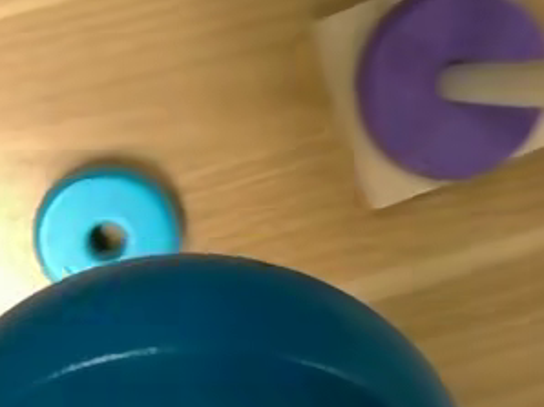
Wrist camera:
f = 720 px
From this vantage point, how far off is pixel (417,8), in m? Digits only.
0.284
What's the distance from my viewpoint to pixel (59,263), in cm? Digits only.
29.7
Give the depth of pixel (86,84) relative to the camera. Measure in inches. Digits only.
12.0
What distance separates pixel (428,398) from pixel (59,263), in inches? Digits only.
9.6
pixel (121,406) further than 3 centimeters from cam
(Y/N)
Y
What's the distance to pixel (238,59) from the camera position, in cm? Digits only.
31.3
